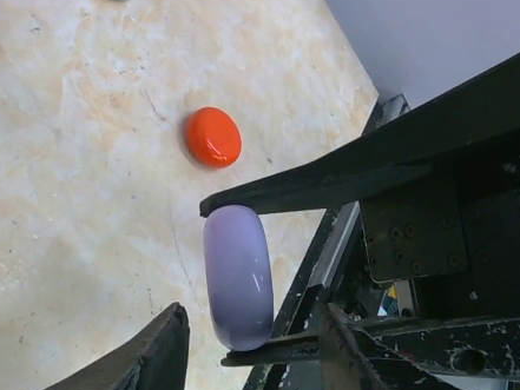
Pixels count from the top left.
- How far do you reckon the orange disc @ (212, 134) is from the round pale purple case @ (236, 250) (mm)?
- I get 237mm.
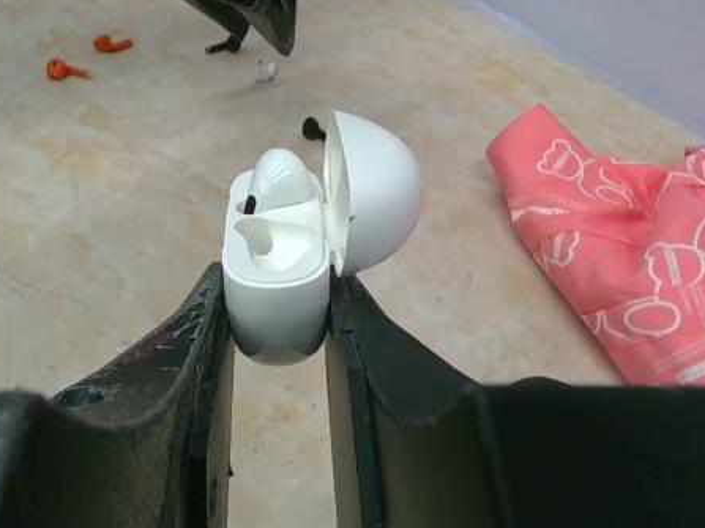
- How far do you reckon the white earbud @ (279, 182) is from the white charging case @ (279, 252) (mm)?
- I get 19mm.
